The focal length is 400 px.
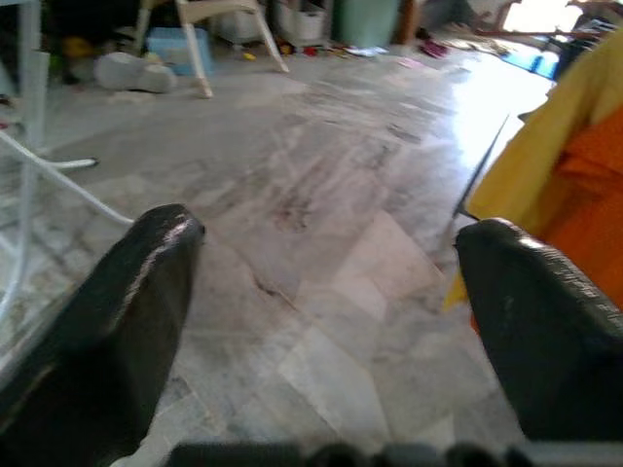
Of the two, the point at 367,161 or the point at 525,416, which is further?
the point at 367,161

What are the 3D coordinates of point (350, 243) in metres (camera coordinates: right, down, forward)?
(0.116, 0.034, 1.168)

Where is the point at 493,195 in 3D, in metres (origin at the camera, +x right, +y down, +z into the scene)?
(0.286, -0.059, 0.618)

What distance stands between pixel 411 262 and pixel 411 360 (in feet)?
1.015

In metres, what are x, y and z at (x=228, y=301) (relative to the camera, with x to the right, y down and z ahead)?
(-0.212, 0.175, 1.002)

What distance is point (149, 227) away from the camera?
3.19 inches

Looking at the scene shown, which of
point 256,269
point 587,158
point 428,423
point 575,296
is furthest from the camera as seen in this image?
point 256,269

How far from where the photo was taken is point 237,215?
123.1 centimetres

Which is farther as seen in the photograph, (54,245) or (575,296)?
(54,245)

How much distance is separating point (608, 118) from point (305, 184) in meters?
0.948

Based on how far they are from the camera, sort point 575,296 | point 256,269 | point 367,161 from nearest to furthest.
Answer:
point 575,296, point 256,269, point 367,161

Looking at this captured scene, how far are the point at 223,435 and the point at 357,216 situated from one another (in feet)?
2.408

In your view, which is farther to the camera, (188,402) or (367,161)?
(367,161)

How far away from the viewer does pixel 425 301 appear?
103.1 cm

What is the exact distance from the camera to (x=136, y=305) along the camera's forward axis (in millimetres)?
66

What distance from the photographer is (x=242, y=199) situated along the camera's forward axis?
128.6cm

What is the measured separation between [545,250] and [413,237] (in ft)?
3.783

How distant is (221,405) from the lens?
82.0 cm

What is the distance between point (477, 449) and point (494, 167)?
2.028ft

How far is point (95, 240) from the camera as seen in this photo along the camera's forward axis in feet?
3.707

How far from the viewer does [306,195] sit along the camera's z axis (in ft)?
4.345

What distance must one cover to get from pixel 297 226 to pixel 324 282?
23.2cm

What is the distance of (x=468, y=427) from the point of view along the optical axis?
2.660ft
